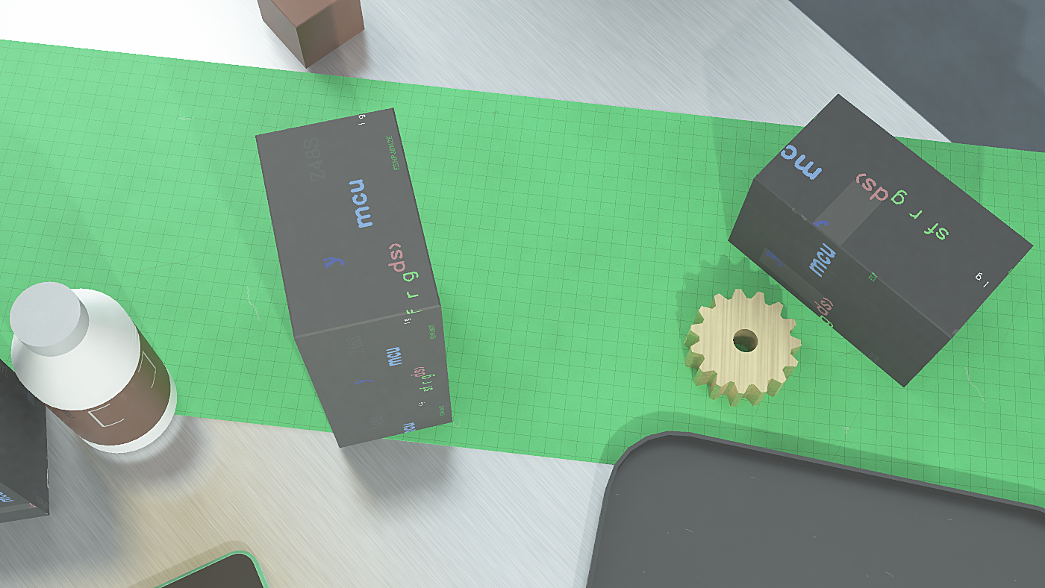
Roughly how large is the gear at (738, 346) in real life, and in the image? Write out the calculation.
True span ≈ 5.7 cm
Edges: (694, 321), (789, 375)
Apparent span = √((789 − 694)² + (375 − 321)²) = 109 px
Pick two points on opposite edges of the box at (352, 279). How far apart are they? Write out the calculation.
True span ≈ 6.0 cm
Edges: (285, 293), (431, 264)
Apparent span = √((431 − 285)² + (293 − 264)²) = 149 px
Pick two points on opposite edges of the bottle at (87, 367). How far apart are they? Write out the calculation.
True span ≈ 5.4 cm
Edges: (48, 407), (133, 321)
Apparent span = √((133 − 48)² + (407 − 321)²) = 121 px
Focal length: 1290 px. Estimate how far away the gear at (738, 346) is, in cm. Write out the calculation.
Distance from the camera = focal length × true span / apparent span = 1290 × 5.7 / 109 = 67.5 cm
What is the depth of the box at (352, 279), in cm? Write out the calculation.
Distance from the camera = focal length × true span / apparent span = 1290 × 6.0 / 149 = 51.9 cm
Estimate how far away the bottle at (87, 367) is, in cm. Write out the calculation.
Distance from the camera = focal length × true span / apparent span = 1290 × 5.4 / 121 = 57.6 cm
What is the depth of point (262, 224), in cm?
71.4
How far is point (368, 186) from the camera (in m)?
0.538
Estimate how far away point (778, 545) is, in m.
0.651
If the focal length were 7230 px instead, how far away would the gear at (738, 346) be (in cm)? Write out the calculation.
Distance from the camera = focal length × true span / apparent span = 7230 × 5.7 / 109 = 378.1 cm
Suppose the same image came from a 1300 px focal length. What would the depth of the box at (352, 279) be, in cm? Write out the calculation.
Distance from the camera = focal length × true span / apparent span = 1300 × 6.0 / 149 = 52.3 cm
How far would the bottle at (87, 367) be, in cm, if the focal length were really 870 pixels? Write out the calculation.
Distance from the camera = focal length × true span / apparent span = 870 × 5.4 / 121 = 38.8 cm
